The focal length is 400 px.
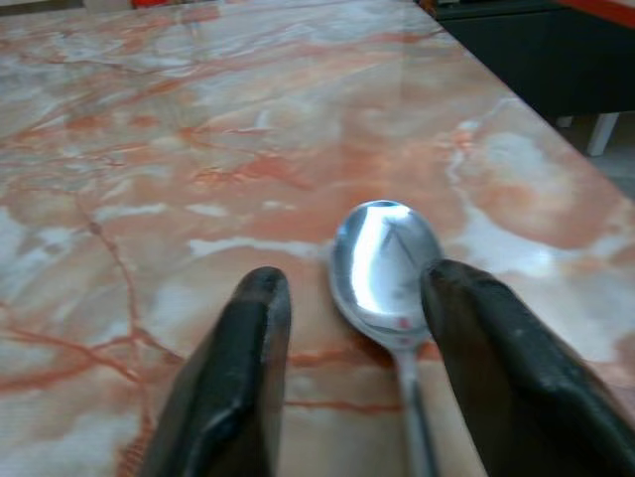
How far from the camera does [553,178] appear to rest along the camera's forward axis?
0.632ft

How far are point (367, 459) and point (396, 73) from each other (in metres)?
0.297

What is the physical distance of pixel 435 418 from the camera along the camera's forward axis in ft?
0.360

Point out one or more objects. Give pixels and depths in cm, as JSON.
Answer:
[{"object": "shiny silver spoon", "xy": [387, 263], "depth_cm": 13.8}]

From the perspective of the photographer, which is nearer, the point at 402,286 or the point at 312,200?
the point at 402,286

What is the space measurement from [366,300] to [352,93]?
20.9cm

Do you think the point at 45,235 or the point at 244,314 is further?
the point at 45,235

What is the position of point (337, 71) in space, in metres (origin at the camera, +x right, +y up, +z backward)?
(0.018, 0.140, -0.345)

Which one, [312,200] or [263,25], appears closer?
[312,200]

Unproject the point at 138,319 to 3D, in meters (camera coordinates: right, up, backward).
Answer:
(-0.066, -0.031, -0.149)

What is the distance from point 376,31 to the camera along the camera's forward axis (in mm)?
435

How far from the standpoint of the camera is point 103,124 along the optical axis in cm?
30.2

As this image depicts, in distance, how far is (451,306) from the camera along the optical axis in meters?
0.086

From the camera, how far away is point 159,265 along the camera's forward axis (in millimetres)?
171

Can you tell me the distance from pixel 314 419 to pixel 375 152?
0.508ft

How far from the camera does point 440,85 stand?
0.976 ft

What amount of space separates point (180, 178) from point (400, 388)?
0.553 feet

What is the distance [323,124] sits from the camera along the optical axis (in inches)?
10.36
